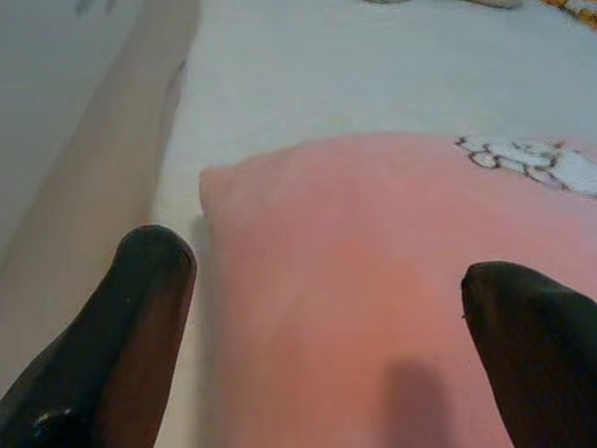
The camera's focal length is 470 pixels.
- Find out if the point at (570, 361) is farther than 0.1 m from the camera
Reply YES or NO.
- NO
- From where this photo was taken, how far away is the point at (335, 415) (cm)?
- 13.7 cm
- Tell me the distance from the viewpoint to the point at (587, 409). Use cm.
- 6.6 cm
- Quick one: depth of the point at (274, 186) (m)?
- 0.256 m
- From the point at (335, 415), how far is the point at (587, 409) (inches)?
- 3.2 in
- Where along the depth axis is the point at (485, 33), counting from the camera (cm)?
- 85.8 cm
